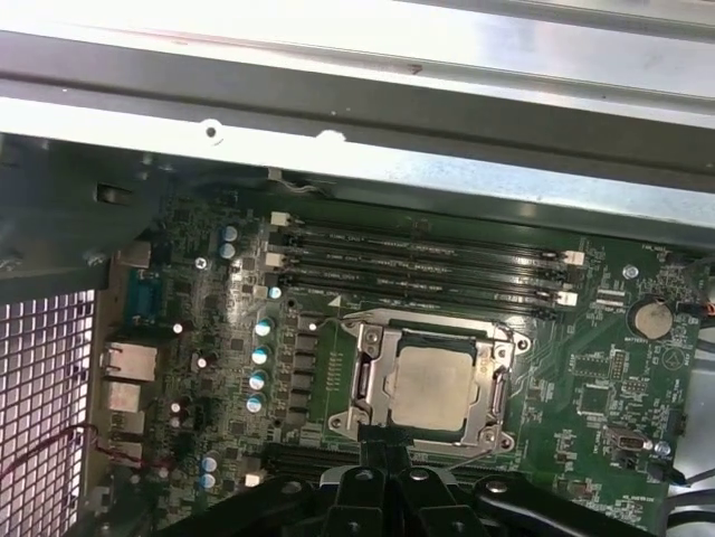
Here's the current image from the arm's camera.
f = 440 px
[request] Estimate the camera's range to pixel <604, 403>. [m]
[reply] 0.246 m
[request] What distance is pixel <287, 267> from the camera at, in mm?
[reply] 232 mm
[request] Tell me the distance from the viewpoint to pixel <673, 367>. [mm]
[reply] 244 mm
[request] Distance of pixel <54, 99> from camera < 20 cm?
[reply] yes
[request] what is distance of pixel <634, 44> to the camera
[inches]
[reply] 10.0 in
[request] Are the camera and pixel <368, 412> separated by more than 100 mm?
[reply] yes
